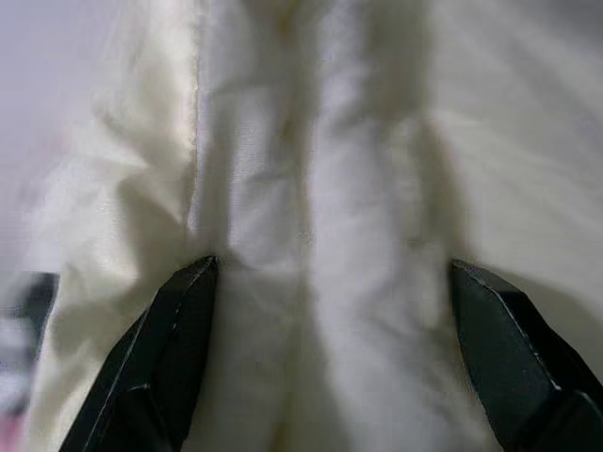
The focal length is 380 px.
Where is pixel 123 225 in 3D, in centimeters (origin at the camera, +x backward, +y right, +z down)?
(-10.7, -5.1, 0.1)

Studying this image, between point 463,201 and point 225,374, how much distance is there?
0.265ft

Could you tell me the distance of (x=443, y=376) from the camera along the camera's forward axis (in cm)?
9.1

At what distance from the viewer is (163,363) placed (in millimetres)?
70

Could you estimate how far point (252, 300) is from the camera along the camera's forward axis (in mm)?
100

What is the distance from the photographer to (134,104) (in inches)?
4.98

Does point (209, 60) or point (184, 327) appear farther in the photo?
point (209, 60)

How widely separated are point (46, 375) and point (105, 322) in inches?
0.66

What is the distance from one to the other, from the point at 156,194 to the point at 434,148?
89 millimetres

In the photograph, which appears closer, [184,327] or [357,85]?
[184,327]

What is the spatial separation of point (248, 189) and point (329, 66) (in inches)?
2.03

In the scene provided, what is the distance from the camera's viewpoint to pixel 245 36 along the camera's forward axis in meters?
0.118

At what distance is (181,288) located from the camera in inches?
3.46

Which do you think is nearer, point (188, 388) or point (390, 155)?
point (188, 388)

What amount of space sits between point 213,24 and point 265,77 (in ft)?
0.070

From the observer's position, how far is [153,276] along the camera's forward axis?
0.342 feet

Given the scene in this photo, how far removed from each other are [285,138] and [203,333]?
0.191 ft

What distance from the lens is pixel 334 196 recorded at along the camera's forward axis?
0.340 feet

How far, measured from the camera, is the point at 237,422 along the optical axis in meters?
0.089

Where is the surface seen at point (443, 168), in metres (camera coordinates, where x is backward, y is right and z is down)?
(-0.120, 0.044, -0.017)

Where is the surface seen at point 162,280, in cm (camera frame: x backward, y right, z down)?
(-10.5, -3.9, 1.6)
